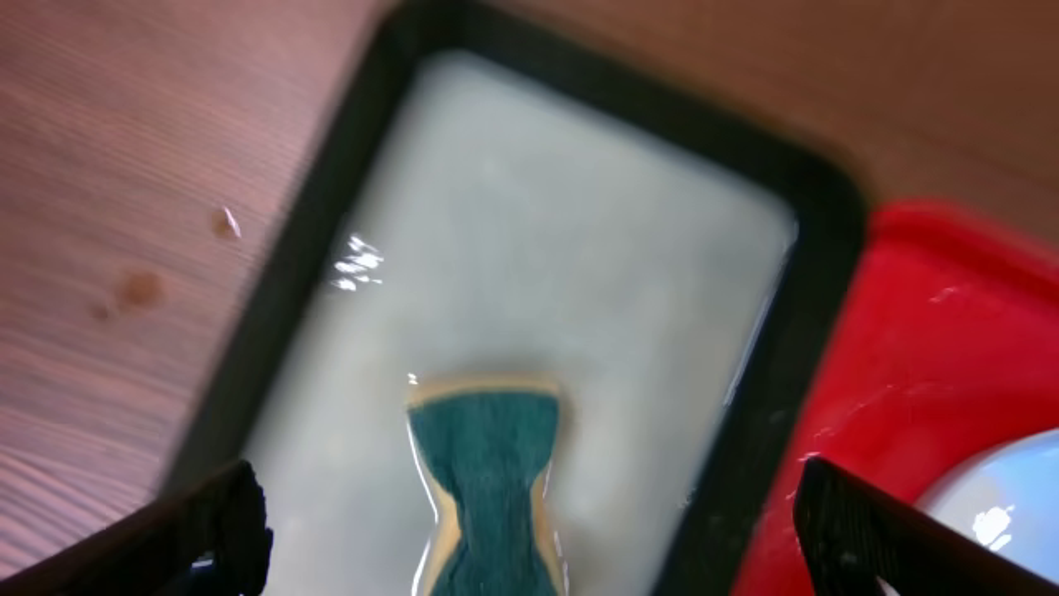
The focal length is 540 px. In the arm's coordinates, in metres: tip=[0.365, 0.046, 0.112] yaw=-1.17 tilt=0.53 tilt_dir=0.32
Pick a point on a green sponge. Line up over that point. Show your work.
Green sponge: pixel (483, 421)
Spot straight below the gripper: (515, 417)
Gap right in the picture: about -0.010 m
Gap up in the picture: about -0.001 m
Picture right, in the arm's axes = (cos(yaw), sin(yaw)) = (cos(-1.17), sin(-1.17)) = (0.390, -0.921)
Picture up, in the arm's axes = (-sin(yaw), cos(yaw)) = (0.921, 0.390)
Move = gap right * picture right + gap up * picture up = -0.010 * (0.390, -0.921) + (-0.001) * (0.921, 0.390) = (-0.005, 0.009) m
Goal = tip + move = (0.365, 0.046) + (-0.005, 0.009) = (0.360, 0.055) m
Length of the move = sqrt((-0.005)^2 + 0.009^2) = 0.010 m
Lined up before moving (within 0.02 m)? 0.010 < 0.02, so yes
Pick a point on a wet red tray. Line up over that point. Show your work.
Wet red tray: pixel (935, 388)
Spot straight below the gripper: (515, 417)
Gap right in the picture: about 0.178 m
Gap up in the picture: about 0.007 m
Picture right, in the arm's axes = (cos(yaw), sin(yaw)) = (cos(-1.17), sin(-1.17)) = (0.390, -0.921)
Picture up, in the arm's axes = (-sin(yaw), cos(yaw)) = (0.921, 0.390)
Move = gap right * picture right + gap up * picture up = 0.178 * (0.390, -0.921) + 0.007 * (0.921, 0.390) = (0.076, -0.161) m
Goal = tip + move = (0.365, 0.046) + (0.076, -0.161) = (0.441, -0.115) m
Length of the move = sqrt(0.076^2 + (-0.161)^2) = 0.178 m
Lined up before moving (within 0.02 m)? 0.178 >= 0.02, so no
